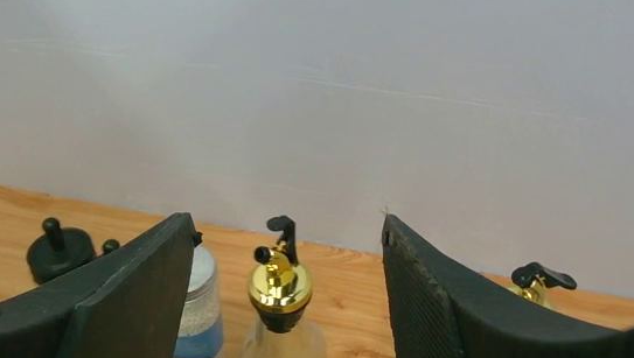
viewer distance to the point at (x=529, y=355) = 2.0 inches.
farthest of the point at (x=158, y=213) and the point at (x=439, y=0) = The point at (x=158, y=213).
the point at (x=356, y=147) depth (from camera) = 22.1 inches.
the point at (x=301, y=342) range from camera = 11.7 inches.
distance from the point at (x=356, y=147) to the point at (x=439, y=0) = 7.1 inches.
the point at (x=550, y=226) depth from viewpoint = 23.0 inches.
depth of the point at (x=620, y=95) = 18.7 inches.
